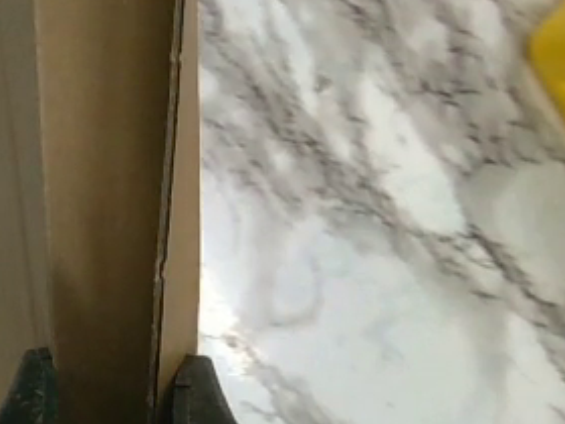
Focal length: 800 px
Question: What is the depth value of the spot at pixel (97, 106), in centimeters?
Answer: It's about 13.5 cm away.

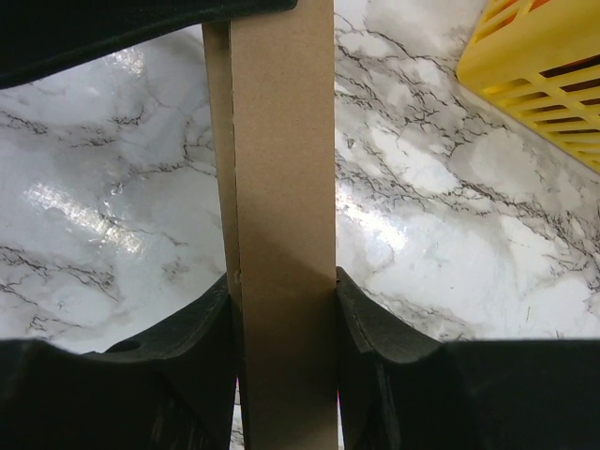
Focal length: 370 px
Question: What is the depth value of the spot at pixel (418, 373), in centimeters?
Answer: It's about 4.4 cm away.

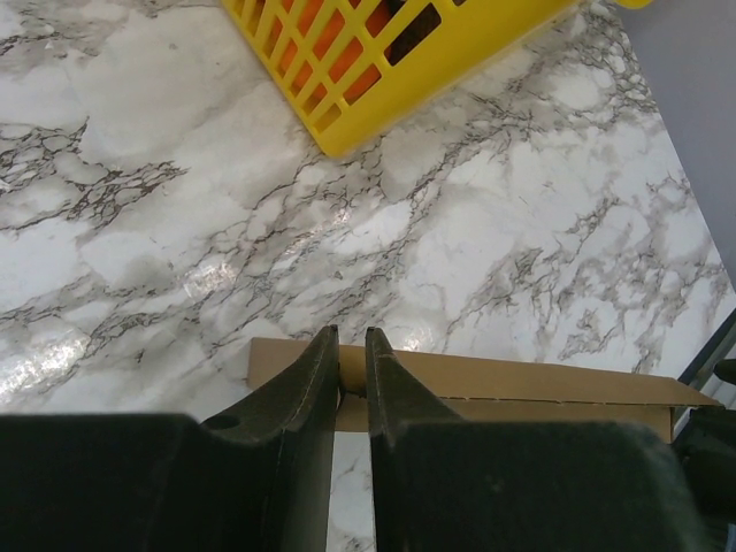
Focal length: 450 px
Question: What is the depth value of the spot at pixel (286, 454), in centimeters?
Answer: It's about 6.3 cm away.

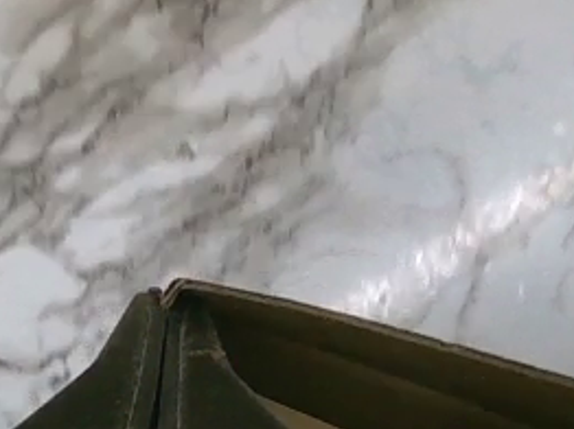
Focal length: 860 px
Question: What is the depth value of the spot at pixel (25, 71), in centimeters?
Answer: It's about 29.5 cm away.

